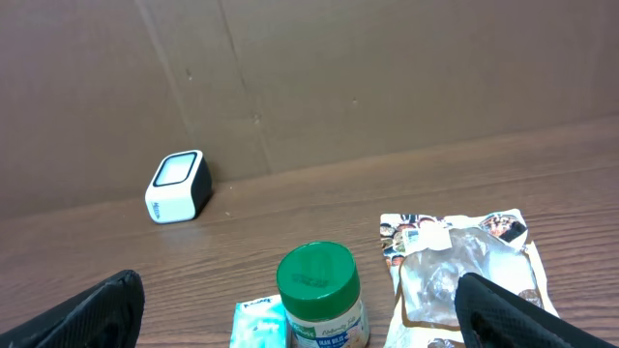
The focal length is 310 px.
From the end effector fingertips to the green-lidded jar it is 14.7 centimeters.
